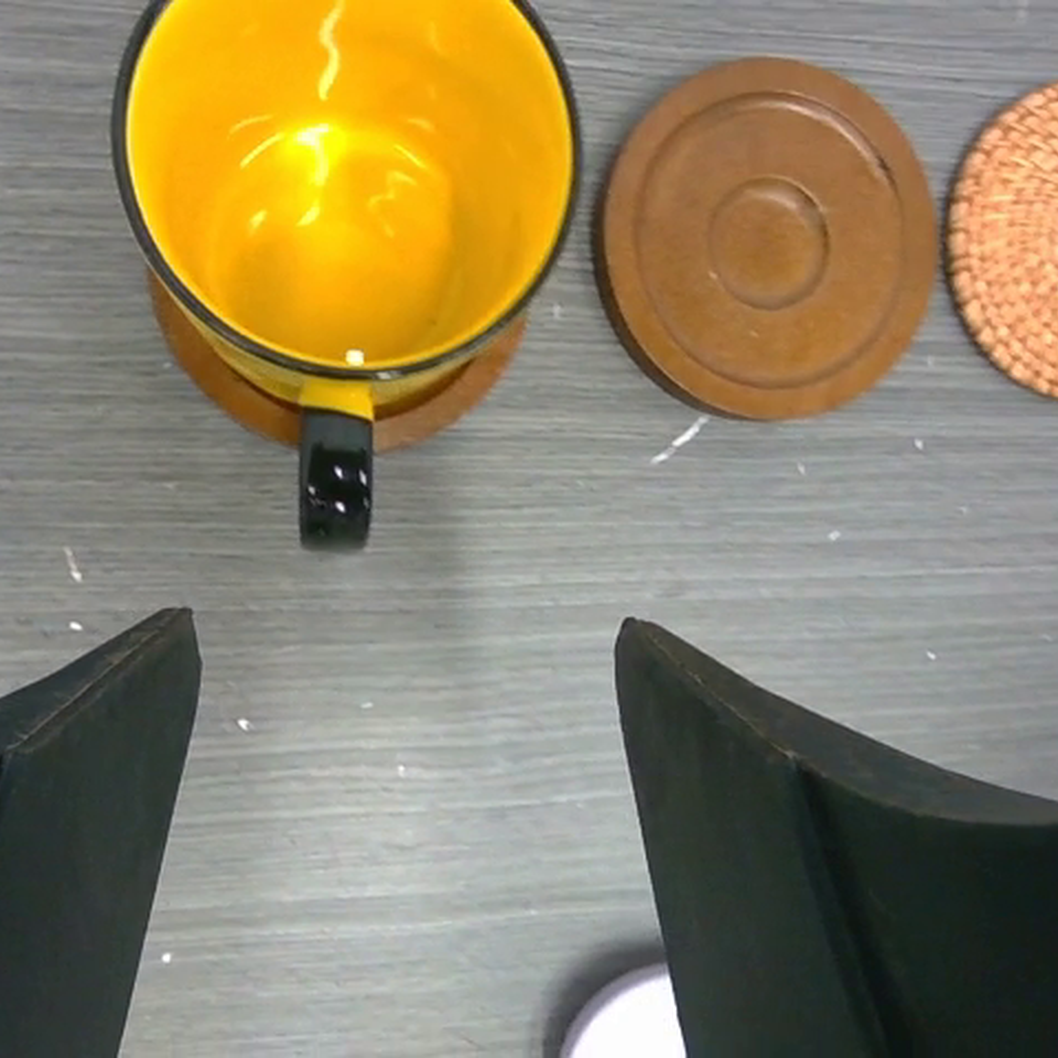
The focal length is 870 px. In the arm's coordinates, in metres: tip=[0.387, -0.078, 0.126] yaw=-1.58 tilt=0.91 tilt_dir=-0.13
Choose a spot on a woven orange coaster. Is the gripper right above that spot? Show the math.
Woven orange coaster: pixel (1045, 239)
Going straight down, the gripper lands at: (352, 594)
Gap right in the picture ≈ 0.224 m
Gap up in the picture ≈ 0.118 m
Picture right, in the arm's axes = (cos(yaw), sin(yaw)) = (cos(-1.58), sin(-1.58)) = (-0.009, -1.000)
Picture up, in the arm's axes = (-sin(yaw), cos(yaw)) = (1.000, -0.009)
Move = gap right · picture right + gap up · picture up = 0.224 · (-0.009, -1.000) + 0.118 · (1.000, -0.009) = (0.116, -0.225) m
Target = tip + move = (0.387, -0.078) + (0.116, -0.225) = (0.503, -0.303) m
Length of the move = √(0.116² + (-0.225)²) = 0.253 m
Lined up (within 0.02 m)? 0.253 ≥ 0.02, so no
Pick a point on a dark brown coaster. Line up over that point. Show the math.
Dark brown coaster: pixel (765, 236)
Going straight down, the gripper lands at: (352, 594)
Gap right in the picture ≈ 0.125 m
Gap up in the picture ≈ 0.111 m
Picture right, in the arm's axes = (cos(yaw), sin(yaw)) = (cos(-1.58), sin(-1.58)) = (-0.009, -1.000)
Picture up, in the arm's axes = (-sin(yaw), cos(yaw)) = (1.000, -0.009)
Move = gap right · picture right + gap up · picture up = 0.125 · (-0.009, -1.000) + 0.111 · (1.000, -0.009) = (0.110, -0.126) m
Target = tip + move = (0.387, -0.078) + (0.110, -0.126) = (0.497, -0.204) m
Length of the move = √(0.110² + (-0.126)²) = 0.167 m
Lined up to begin with (within 0.02 m)? 0.167 ≥ 0.02, so no
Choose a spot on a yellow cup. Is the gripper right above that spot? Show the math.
Yellow cup: pixel (344, 177)
Going straight down, the gripper lands at: (352, 594)
Gap right in the picture ≈ -0.005 m
Gap up in the picture ≈ 0.117 m
Picture right, in the arm's axes = (cos(yaw), sin(yaw)) = (cos(-1.58), sin(-1.58)) = (-0.009, -1.000)
Picture up, in the arm's axes = (-sin(yaw), cos(yaw)) = (1.000, -0.009)
Move = gap right · picture right + gap up · picture up = -0.005 · (-0.009, -1.000) + 0.117 · (1.000, -0.009) = (0.117, 0.004) m
Target = tip + move = (0.387, -0.078) + (0.117, 0.004) = (0.504, -0.074) m
Length of the move = √(0.117² + 0.004²) = 0.117 m
Lined up (within 0.02 m)? 0.117 ≥ 0.02, so no
